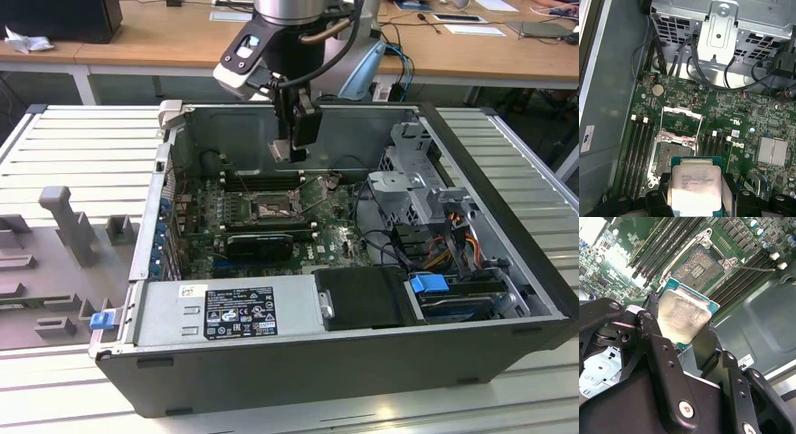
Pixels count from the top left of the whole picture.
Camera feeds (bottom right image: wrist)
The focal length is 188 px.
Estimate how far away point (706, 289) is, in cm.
29.3
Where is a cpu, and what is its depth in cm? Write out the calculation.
Pixel: (682, 314)
Edge pixels: (658, 302), (702, 327)
Apparent size = √((702 − 658)² + (327 − 302)²) = 51 px
Real size ≈ 4.1 cm
Depth = focal length × real size / apparent size = 188 × 4.1 / 51 = 15.1 cm
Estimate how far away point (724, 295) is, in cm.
30.0
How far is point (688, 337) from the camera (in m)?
0.158
